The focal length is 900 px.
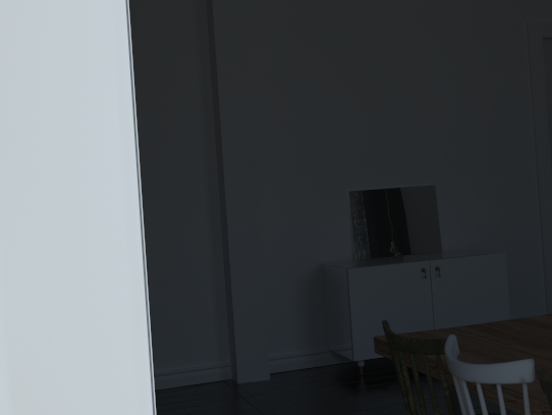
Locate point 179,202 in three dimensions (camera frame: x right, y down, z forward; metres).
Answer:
(-0.65, -0.04, 6.23)

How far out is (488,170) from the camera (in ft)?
22.5

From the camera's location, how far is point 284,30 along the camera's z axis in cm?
642

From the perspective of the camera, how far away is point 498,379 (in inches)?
91.4

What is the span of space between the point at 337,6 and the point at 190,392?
115 inches

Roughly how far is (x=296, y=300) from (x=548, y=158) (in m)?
2.33

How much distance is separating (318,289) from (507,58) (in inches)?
92.8

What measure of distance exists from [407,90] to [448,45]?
50 cm

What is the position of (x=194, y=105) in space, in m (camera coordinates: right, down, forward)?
(-0.56, -0.71, 6.25)

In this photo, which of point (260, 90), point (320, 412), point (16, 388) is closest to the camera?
point (16, 388)

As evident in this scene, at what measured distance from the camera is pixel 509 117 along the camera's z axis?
6.92 m

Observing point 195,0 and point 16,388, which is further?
point 195,0

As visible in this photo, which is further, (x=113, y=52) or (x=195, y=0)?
(x=195, y=0)

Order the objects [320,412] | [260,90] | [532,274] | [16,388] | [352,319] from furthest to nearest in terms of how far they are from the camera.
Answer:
[532,274]
[260,90]
[352,319]
[320,412]
[16,388]

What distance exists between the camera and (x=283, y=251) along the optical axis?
6.43 metres

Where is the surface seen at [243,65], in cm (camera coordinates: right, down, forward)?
(-22, -97, 613)

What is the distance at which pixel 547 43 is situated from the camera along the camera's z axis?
7065 millimetres

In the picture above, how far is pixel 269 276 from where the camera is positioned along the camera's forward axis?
640cm

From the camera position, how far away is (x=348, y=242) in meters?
6.56

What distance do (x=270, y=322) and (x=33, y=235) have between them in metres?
6.17

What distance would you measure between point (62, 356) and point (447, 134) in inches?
262

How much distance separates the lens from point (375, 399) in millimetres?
5413
